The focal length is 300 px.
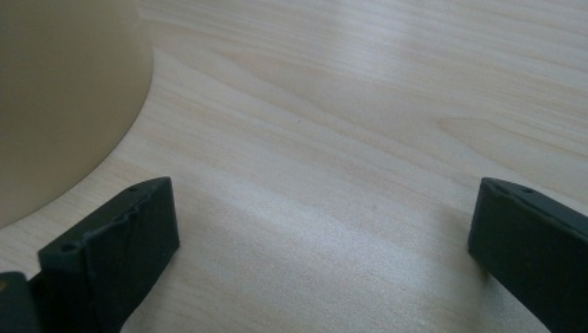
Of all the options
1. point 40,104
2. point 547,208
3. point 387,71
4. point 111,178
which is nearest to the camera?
point 547,208

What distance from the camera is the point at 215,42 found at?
5.58 inches

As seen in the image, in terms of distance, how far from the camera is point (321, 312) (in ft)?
0.300

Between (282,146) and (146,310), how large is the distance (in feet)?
0.232

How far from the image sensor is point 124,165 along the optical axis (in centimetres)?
11.4

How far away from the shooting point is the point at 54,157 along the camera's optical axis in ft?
0.320

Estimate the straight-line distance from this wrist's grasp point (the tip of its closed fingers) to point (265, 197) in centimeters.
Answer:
2.0

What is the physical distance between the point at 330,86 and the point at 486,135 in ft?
0.214

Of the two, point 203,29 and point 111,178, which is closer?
point 111,178

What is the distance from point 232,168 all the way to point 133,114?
47mm

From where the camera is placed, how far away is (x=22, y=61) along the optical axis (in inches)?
3.06

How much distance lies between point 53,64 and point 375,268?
0.371 feet

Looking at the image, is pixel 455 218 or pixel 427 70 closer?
pixel 455 218

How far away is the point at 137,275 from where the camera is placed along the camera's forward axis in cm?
6.8

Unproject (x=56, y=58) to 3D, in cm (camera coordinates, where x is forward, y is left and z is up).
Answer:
(8.5, 6.7, 3.0)

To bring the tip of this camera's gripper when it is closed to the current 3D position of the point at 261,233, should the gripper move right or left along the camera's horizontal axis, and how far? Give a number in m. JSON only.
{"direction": "left", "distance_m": 0.020}

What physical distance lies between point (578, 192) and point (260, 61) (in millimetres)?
134

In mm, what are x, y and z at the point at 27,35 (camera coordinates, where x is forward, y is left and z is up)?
(76, 68, 33)

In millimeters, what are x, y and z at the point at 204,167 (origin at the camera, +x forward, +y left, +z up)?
(113, 33, 0)

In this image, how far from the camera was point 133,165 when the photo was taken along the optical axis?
11.4 centimetres

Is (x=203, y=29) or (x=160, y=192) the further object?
(x=203, y=29)

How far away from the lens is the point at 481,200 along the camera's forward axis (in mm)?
79

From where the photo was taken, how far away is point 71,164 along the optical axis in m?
0.104

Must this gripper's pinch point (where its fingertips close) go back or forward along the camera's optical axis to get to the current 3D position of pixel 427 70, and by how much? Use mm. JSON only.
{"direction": "forward", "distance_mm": 21}

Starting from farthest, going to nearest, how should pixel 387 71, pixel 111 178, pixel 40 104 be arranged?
pixel 387 71
pixel 111 178
pixel 40 104

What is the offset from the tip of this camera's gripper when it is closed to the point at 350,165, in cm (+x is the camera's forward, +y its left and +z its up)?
(0.1, -1.2, 0.7)
